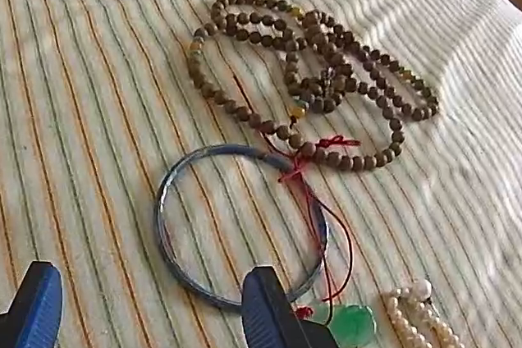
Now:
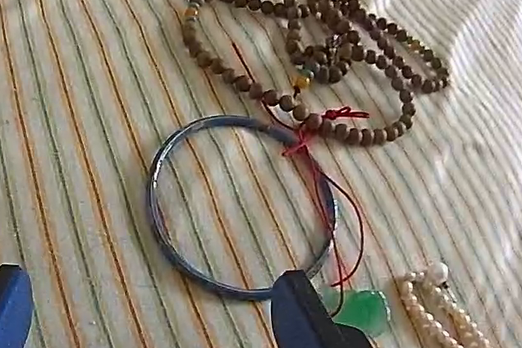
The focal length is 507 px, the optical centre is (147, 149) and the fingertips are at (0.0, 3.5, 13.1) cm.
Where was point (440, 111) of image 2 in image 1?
[428, 138]
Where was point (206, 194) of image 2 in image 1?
[208, 216]
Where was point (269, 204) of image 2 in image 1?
[266, 227]
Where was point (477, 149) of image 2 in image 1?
[463, 174]
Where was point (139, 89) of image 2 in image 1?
[148, 119]
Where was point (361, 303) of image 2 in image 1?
[349, 317]
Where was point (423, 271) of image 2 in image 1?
[408, 287]
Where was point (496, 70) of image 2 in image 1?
[484, 97]
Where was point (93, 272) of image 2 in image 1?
[106, 287]
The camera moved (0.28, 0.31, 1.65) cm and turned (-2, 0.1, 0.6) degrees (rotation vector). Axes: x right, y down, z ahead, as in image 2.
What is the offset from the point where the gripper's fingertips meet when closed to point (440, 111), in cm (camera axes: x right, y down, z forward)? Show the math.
Same point in image 1: (428, 138)
Lens distortion: too large to triangulate
Estimated depth: about 21.5 cm
Right of the camera: about 14.1 cm
Down from the camera: about -1.8 cm
From the fingertips = (right, down, depth) - fingertips = (14.1, -1.8, 21.5) - (0.0, 3.5, 13.1) = (14.1, -5.3, 8.4) cm
If I closed now, would that point be between the fingertips? no
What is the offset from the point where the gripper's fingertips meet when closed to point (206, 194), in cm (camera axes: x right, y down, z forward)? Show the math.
Same point in image 1: (208, 216)
Lens distortion: small
Corrected for the turn = (208, 216) rotated by (2, -0.1, -0.6) degrees = (207, 197)
Parallax in y = 197 - 194 = 3 px, too small to triangulate
Estimated depth: about 17.2 cm
Right of the camera = (x - centre x) * depth / focal length = (206 - 147) * 17.2 / 507 = 2.0 cm
Down from the camera = (y - centre y) * depth / focal length = (194 - 149) * 17.2 / 507 = 1.5 cm
From the fingertips = (right, down, depth) - fingertips = (2.0, 1.5, 17.2) - (0.0, 3.5, 13.1) = (2.0, -2.0, 4.1) cm
If I closed now, would that point be between the fingertips? no
